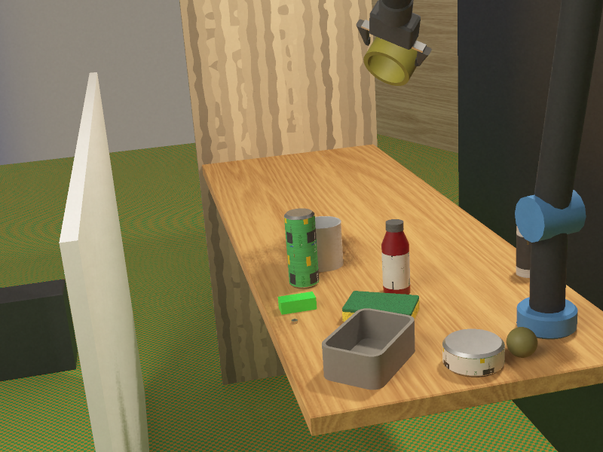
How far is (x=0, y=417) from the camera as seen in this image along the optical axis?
8.063ft

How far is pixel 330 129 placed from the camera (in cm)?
237.2

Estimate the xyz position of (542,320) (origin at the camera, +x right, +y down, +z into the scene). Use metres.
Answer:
(0.350, 0.137, 1.203)

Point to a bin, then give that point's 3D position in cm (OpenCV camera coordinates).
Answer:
(370, 340), at (10.3, 17.2, 124.1)

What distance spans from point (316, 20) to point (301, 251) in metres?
1.042

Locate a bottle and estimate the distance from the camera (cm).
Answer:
(396,258), 136.5 cm

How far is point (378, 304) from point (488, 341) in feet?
0.709

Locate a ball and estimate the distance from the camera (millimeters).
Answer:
(521, 342), 1145 millimeters

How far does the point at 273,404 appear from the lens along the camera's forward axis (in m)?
2.421

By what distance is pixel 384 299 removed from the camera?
1327mm

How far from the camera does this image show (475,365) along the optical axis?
111.5 cm

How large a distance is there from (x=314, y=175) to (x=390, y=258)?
805 millimetres

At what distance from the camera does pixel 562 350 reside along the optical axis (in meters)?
1.179

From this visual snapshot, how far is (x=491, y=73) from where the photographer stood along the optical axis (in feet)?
7.211

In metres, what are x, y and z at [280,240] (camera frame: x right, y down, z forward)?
(-0.044, 0.030, 1.692)

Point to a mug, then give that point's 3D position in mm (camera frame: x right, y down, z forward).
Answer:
(329,243), at (50, 32, 1502)

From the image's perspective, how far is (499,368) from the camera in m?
1.129

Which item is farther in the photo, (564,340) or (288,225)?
(288,225)

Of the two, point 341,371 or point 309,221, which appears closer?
point 341,371

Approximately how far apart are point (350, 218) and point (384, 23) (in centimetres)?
50.7
